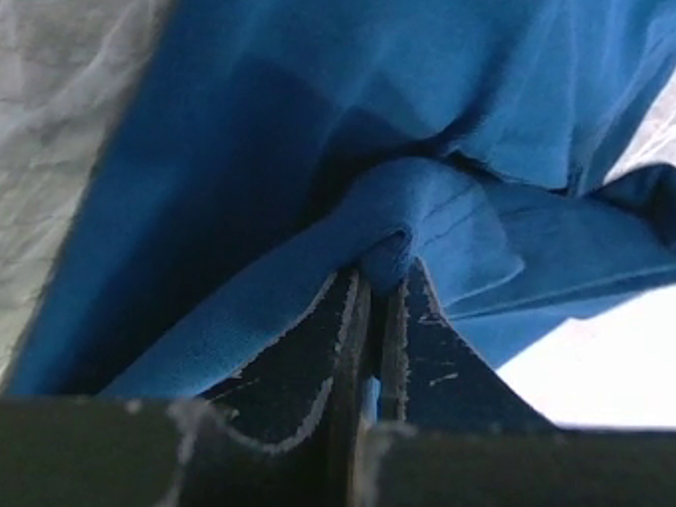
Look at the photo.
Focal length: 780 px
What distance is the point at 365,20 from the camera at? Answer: 15.5 centimetres
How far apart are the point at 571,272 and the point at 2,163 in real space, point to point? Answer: 16.4 centimetres
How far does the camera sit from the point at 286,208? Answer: 18.7 centimetres
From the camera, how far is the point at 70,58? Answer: 13.4 centimetres
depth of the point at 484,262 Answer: 21.1 centimetres
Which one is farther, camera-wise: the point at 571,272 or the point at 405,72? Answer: the point at 571,272
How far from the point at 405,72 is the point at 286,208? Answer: 4.3 centimetres
